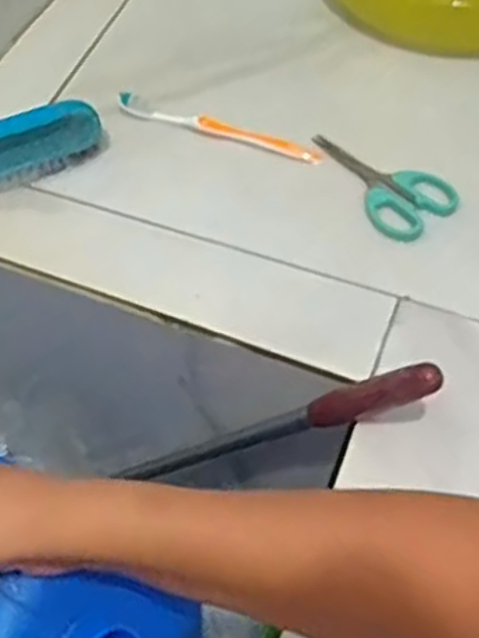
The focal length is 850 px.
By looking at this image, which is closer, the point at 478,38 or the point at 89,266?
the point at 89,266

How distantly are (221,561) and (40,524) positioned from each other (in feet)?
0.247

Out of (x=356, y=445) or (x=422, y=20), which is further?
(x=422, y=20)

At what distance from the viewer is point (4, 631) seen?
1.214 feet

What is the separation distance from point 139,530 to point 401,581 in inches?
4.00

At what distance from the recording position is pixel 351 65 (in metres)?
0.752

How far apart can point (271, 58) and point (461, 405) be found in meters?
0.368

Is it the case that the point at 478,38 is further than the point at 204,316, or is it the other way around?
the point at 478,38

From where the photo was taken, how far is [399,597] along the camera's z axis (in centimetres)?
33.0

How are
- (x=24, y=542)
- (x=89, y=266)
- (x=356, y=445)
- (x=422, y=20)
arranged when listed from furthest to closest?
1. (x=422, y=20)
2. (x=89, y=266)
3. (x=356, y=445)
4. (x=24, y=542)

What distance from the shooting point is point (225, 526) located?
0.341 metres

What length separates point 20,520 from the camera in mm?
349

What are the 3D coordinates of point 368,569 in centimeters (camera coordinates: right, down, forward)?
(4.7, 9.3, 33.0)

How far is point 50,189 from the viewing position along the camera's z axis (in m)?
0.659

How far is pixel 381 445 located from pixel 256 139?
0.267 meters

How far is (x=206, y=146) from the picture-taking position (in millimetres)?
677

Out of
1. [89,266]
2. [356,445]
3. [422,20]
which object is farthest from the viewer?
[422,20]

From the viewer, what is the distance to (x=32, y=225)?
2.094ft

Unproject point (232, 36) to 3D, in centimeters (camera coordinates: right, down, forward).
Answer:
(-0.6, -25.5, 75.9)

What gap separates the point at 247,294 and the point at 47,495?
10.51 inches

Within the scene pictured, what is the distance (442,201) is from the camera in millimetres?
639

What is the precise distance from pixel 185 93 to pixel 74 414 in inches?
13.56

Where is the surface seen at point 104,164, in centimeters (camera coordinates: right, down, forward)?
(-10.9, -12.5, 67.5)
